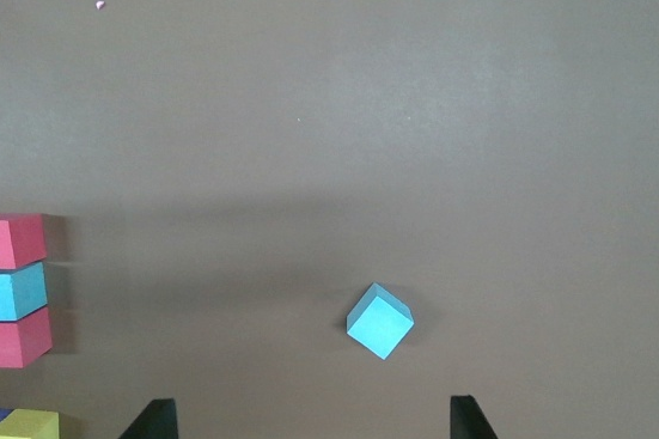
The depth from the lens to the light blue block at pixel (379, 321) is 56 cm.
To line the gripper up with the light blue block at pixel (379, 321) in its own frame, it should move 5 cm to the right and 9 cm down.
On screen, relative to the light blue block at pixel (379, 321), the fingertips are lower.
